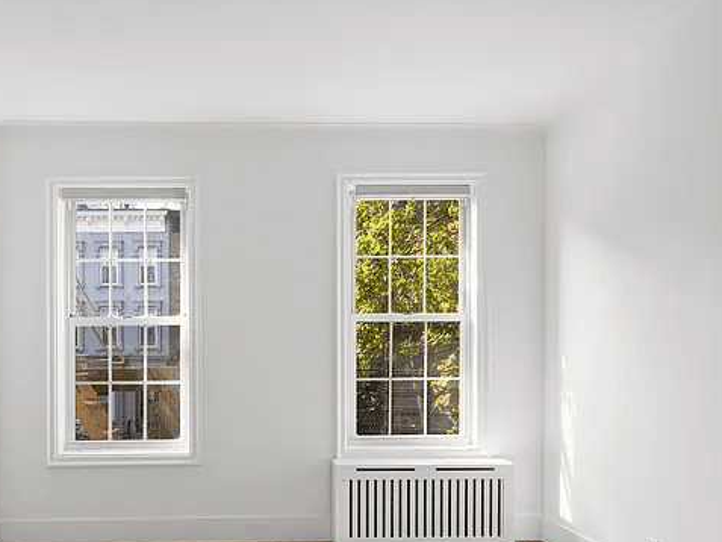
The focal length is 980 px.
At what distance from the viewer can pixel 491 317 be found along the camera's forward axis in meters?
6.92

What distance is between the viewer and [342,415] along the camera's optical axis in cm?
675

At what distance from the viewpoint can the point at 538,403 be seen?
6910 mm

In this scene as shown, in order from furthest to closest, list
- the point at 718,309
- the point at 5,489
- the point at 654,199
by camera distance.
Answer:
the point at 5,489 > the point at 654,199 > the point at 718,309

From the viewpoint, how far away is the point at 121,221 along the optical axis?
693cm

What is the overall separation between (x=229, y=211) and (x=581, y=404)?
8.81ft

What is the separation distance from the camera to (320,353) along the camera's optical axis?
6804 mm

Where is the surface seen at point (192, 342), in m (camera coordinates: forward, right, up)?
(6.71, -1.17, -0.51)

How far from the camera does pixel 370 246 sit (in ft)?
23.2

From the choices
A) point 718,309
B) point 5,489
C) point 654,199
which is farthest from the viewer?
point 5,489

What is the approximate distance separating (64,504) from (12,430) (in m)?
0.62

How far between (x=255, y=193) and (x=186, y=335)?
110 centimetres

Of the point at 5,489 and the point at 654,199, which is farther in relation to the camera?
the point at 5,489

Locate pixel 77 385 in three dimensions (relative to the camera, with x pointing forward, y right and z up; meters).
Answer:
(6.77, -2.02, -0.82)

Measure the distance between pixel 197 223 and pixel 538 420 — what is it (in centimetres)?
274

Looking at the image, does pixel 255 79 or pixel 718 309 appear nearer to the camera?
pixel 718 309

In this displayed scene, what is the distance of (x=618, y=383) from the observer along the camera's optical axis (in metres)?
5.52

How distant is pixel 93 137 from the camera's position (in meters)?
6.76

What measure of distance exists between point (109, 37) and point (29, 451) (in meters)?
2.99

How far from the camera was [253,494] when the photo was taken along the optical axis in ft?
21.8

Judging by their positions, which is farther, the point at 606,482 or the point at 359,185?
the point at 359,185

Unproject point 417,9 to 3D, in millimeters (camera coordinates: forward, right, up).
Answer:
(4763, 247, 1199)

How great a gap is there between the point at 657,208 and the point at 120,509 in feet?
13.0
